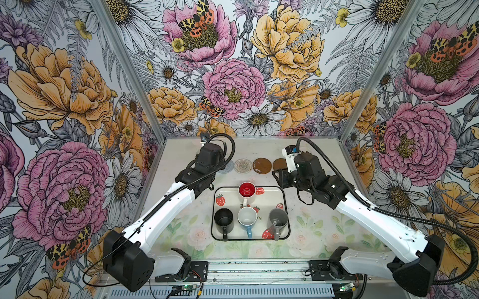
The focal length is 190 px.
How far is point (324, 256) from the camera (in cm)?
79.0
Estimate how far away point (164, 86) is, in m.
1.013
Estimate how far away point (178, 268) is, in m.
0.624
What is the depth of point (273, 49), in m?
0.882
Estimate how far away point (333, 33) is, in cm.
83.3
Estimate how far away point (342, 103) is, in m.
1.103
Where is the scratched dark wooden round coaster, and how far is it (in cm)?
(261, 165), 109.9 cm
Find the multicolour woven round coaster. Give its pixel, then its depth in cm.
(242, 166), 109.4 cm
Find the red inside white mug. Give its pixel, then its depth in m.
(247, 189), 0.957 m
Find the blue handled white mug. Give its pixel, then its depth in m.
(247, 216), 0.860 m
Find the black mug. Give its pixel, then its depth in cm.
(224, 217), 87.9 cm
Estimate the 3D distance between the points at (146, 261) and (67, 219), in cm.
39.7
